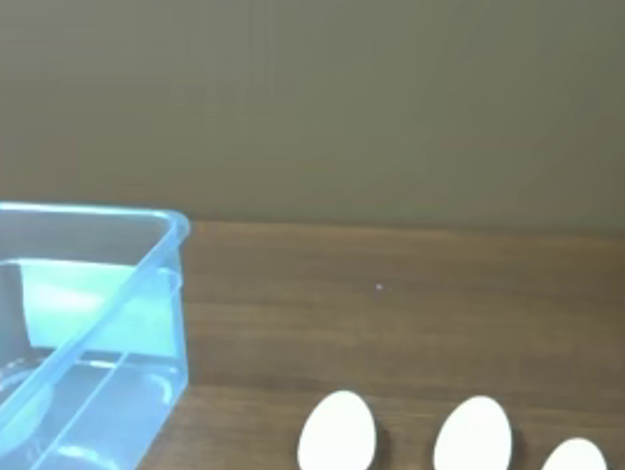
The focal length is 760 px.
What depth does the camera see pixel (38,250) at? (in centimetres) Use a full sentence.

Pixel (38,250) is at a depth of 44.5 cm.

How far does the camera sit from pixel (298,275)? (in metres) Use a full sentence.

The estimated depth of pixel (298,275) from the camera is 0.564 m.

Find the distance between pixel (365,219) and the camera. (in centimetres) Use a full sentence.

From where the picture was taken, pixel (365,219) is about 64.5 cm away.

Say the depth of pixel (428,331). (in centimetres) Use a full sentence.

Measured from the camera, pixel (428,331) is 48.1 cm away.

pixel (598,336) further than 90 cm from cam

no

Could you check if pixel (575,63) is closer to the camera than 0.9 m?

yes

